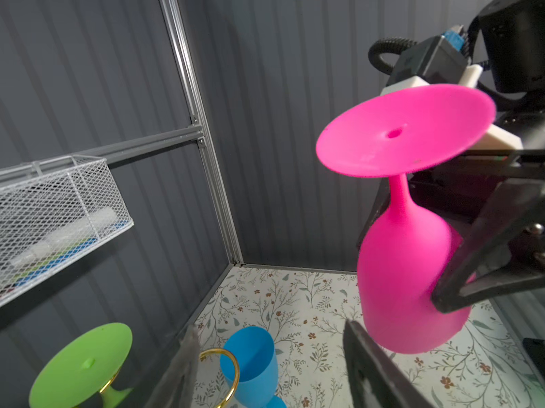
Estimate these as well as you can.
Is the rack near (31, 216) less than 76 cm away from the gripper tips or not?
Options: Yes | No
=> Yes
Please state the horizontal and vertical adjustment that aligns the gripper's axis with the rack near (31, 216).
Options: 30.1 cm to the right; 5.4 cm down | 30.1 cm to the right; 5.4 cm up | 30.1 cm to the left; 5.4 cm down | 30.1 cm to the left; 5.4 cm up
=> 30.1 cm to the left; 5.4 cm down
